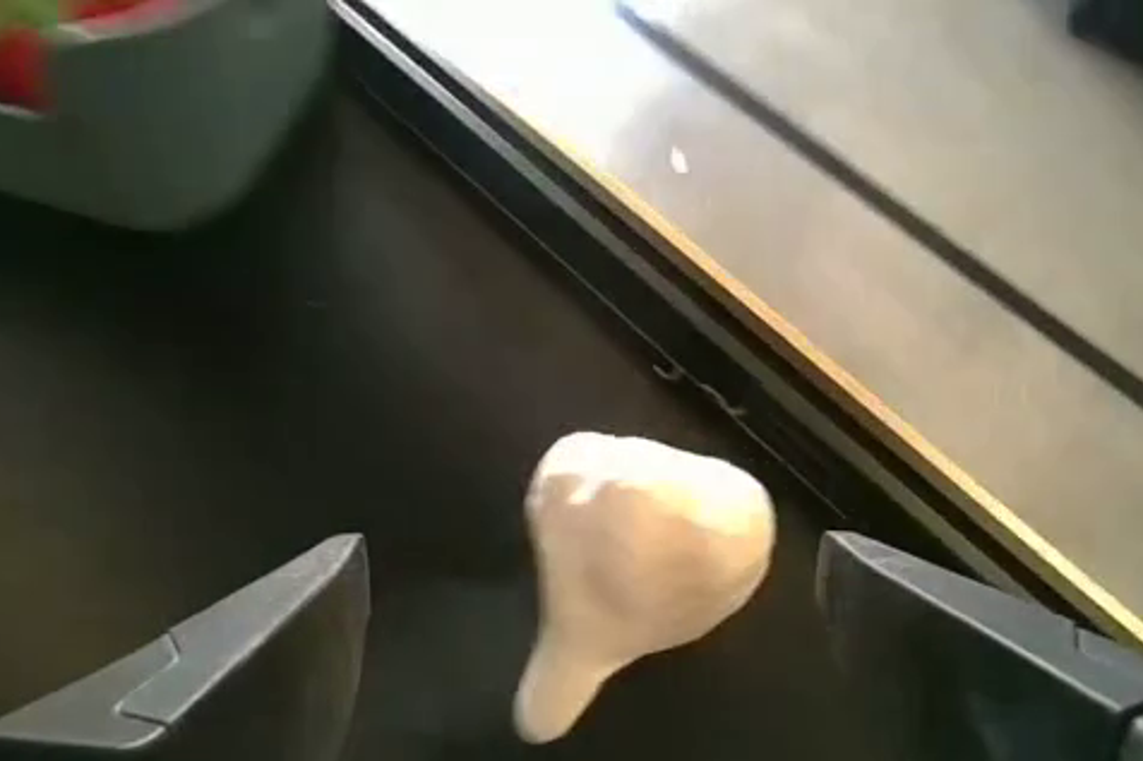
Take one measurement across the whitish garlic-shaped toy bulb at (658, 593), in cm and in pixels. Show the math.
Real size ~ 4.5 cm
Endpoints: (538, 586), (749, 599)
Size in pixels = sqrt((749 - 538)**2 + (599 - 586)**2) = 211 px
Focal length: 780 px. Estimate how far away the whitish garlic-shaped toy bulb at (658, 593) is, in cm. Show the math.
Depth = focal length * real size / size in pixels = 780 * 4.5 / 211 = 16.6 cm
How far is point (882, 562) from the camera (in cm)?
9.2
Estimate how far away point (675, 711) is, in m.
0.20
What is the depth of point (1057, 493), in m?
1.29
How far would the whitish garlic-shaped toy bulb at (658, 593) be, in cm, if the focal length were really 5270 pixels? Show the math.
Depth = focal length * real size / size in pixels = 5270 * 4.5 / 211 = 112.4 cm
